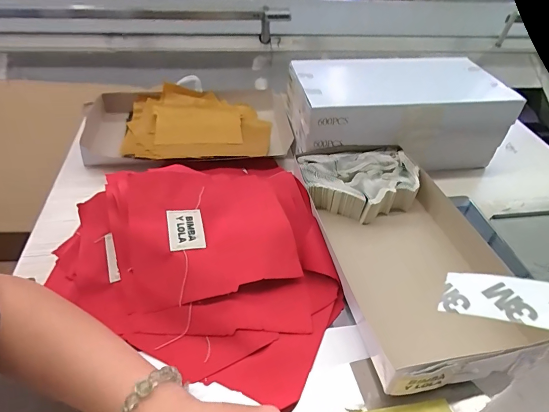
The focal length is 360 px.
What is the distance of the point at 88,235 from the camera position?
0.396 m

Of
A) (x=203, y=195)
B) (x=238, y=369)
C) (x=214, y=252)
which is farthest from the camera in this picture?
(x=203, y=195)

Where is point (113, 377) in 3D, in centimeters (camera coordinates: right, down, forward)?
(-11.5, 12.3, 26.0)

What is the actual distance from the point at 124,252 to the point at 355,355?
0.242 m

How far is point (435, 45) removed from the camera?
113.0cm

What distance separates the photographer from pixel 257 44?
1062 mm

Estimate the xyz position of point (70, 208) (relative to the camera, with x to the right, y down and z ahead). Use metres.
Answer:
(-0.267, 0.004, 0.474)

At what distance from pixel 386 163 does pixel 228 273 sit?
0.913ft

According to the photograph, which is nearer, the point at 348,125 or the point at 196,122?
the point at 348,125

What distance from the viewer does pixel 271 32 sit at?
1093 millimetres

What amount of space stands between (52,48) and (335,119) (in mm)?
895

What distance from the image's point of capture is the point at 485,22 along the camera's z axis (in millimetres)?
1380

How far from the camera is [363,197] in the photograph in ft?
1.468

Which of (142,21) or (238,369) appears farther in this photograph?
(142,21)

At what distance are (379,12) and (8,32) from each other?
116.3 cm

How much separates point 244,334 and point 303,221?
149 mm

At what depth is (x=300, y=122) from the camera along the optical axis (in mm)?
532

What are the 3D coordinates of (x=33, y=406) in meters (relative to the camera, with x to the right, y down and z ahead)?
(-0.204, 0.170, 0.308)

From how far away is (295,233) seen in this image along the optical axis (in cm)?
40.4

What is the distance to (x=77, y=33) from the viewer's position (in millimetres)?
963

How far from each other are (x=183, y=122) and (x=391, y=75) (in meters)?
0.349

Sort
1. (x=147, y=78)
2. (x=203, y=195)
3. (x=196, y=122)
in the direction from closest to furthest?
1. (x=203, y=195)
2. (x=196, y=122)
3. (x=147, y=78)

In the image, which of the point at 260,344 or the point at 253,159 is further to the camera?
the point at 253,159
